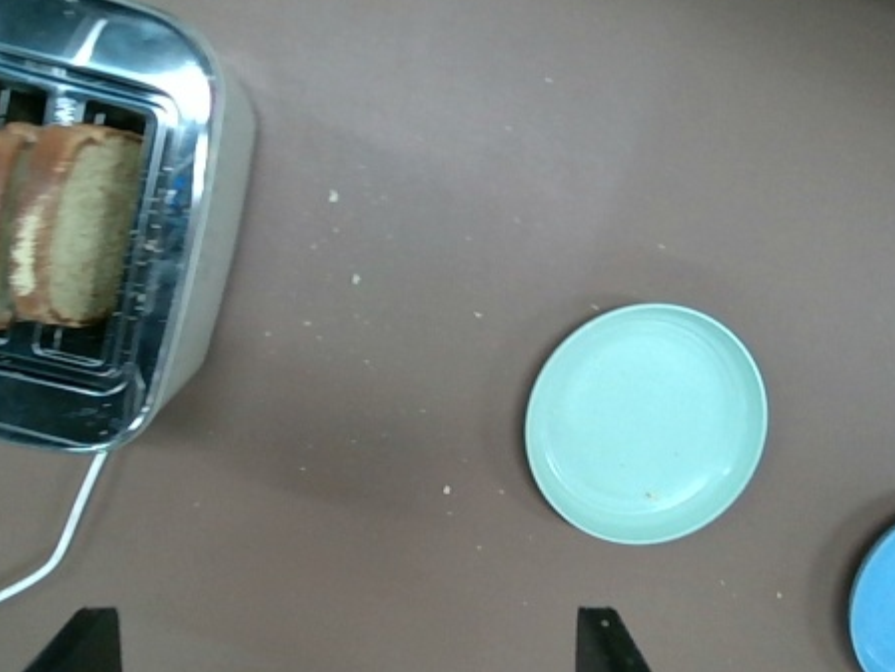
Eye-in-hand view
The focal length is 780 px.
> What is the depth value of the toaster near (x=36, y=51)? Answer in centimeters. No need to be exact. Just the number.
39
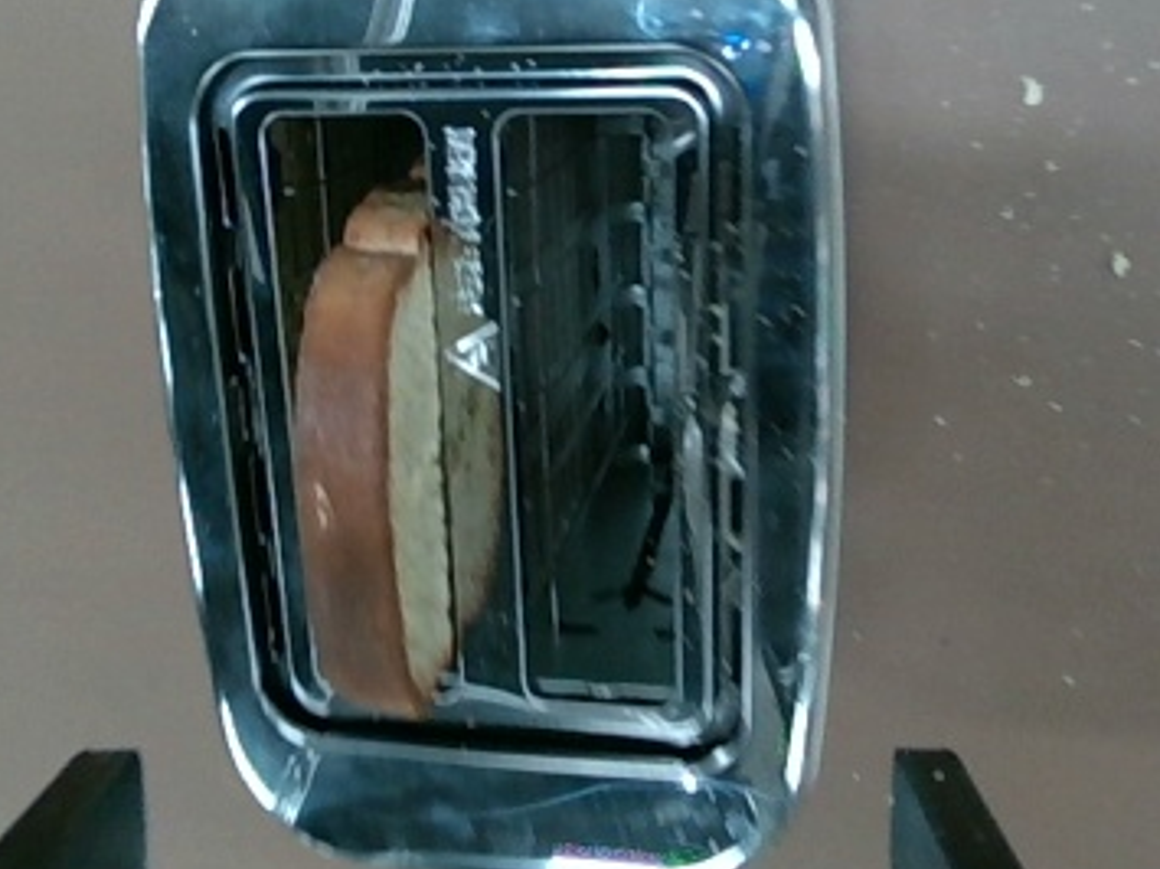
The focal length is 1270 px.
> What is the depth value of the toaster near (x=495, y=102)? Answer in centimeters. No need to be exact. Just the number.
26
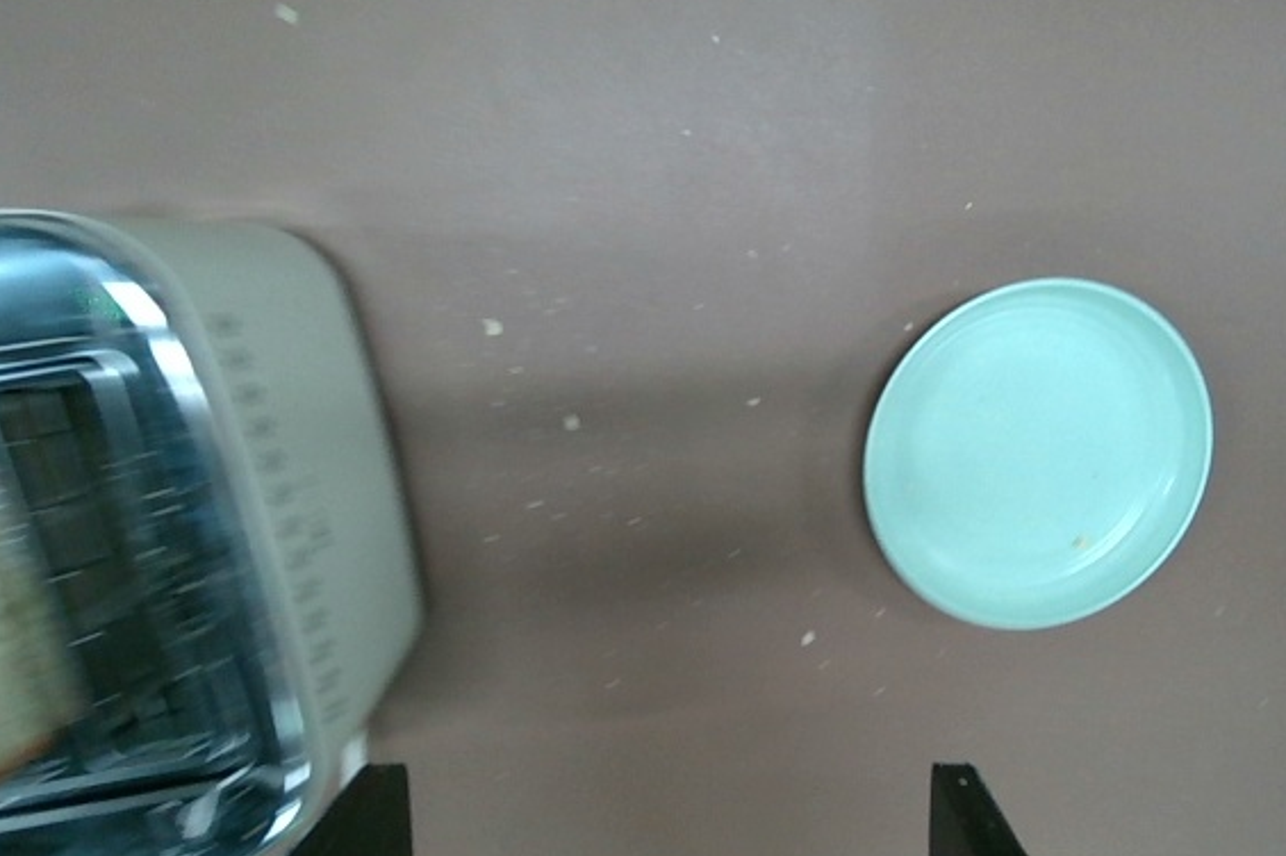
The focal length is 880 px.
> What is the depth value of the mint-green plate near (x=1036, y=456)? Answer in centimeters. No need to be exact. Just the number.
50
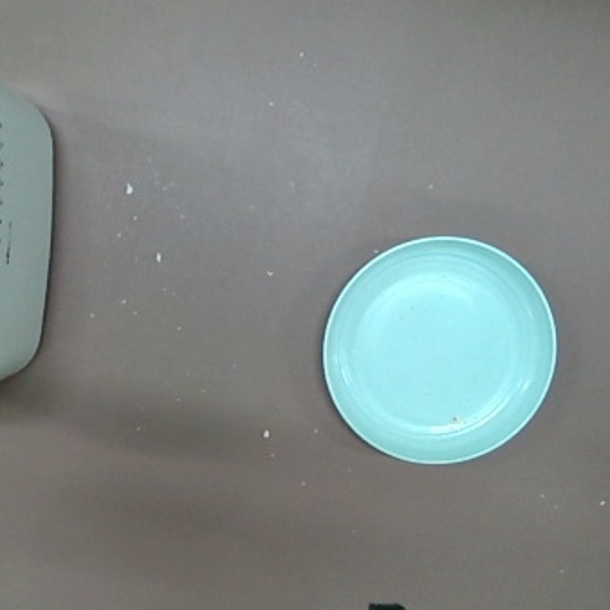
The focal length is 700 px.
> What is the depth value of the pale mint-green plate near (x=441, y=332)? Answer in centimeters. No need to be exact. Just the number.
61
